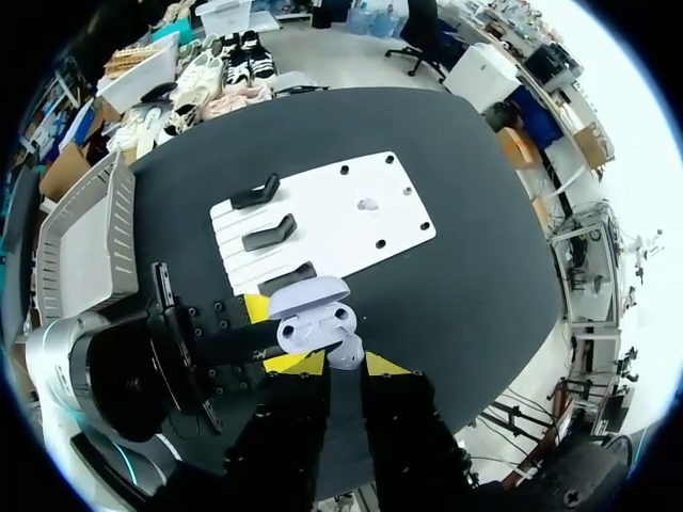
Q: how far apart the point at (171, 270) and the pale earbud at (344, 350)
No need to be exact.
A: 29 centimeters
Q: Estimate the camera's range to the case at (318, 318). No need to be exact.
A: 13 centimeters
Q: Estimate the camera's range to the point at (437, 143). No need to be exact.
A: 37 centimeters
